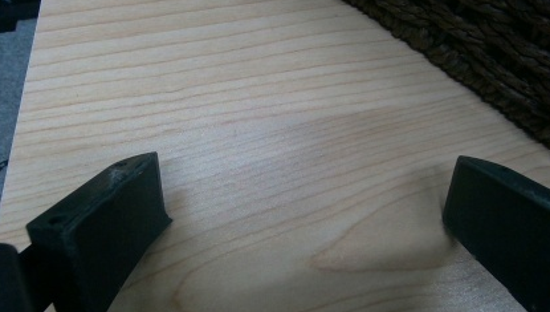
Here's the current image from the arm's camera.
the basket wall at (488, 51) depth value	14.8 centimetres
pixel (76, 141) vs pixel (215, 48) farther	pixel (215, 48)
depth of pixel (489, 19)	13.8 centimetres
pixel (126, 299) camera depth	10.1 centimetres
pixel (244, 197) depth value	13.4 centimetres
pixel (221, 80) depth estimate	15.9 centimetres
